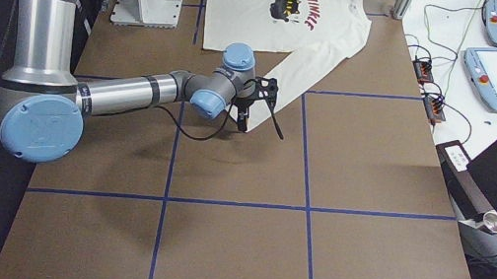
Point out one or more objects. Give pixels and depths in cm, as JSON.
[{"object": "orange black connector box", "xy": [422, 68], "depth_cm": 138.2}, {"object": "white side desk", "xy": [442, 11], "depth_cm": 162.0}]
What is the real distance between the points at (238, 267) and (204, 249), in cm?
9.7
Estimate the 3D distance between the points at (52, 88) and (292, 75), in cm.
85.0
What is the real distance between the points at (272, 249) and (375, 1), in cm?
107.8
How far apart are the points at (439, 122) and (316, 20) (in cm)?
58.1
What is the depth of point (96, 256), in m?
0.934
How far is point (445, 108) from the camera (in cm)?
130.5
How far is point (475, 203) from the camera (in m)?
1.053
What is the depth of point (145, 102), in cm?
86.8
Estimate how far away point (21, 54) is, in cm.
57.2
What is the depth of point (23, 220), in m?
0.985
